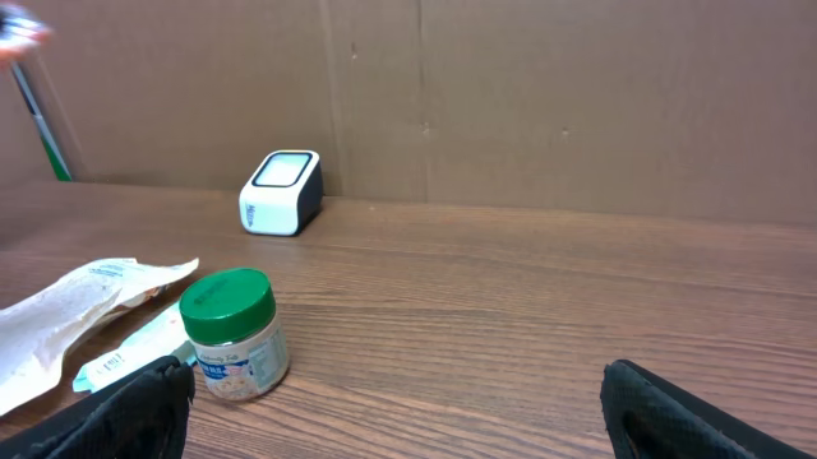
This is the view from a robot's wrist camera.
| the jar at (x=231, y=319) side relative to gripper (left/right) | left |
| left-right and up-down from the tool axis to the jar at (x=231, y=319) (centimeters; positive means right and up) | (-12.2, -10.6) |
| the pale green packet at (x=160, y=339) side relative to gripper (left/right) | left |
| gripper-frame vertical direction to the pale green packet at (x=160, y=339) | down |
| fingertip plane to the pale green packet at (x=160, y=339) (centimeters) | 21.0 |
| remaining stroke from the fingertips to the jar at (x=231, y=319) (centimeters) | 16.2 |
